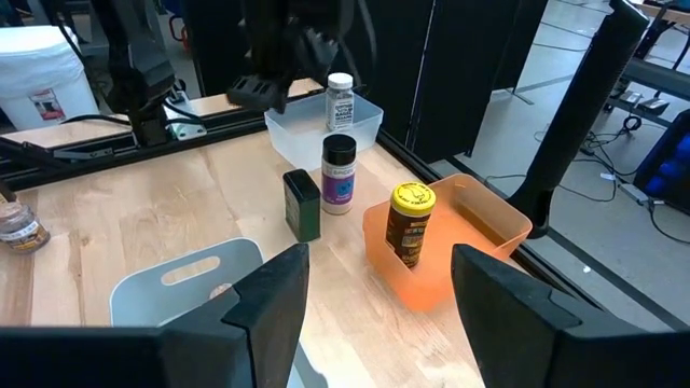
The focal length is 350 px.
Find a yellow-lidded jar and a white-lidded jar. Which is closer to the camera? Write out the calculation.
Yellow-lidded jar: pixel (413, 198), depth ≈ 38.4 cm
White-lidded jar: pixel (339, 92), depth ≈ 63.0 cm
Depths: 38.4 < 63.0
Closer to the camera: yellow-lidded jar
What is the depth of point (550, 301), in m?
0.068
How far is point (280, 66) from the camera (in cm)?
44.0
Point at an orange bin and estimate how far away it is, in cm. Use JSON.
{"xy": [475, 220], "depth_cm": 50.0}
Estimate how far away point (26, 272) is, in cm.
40.9
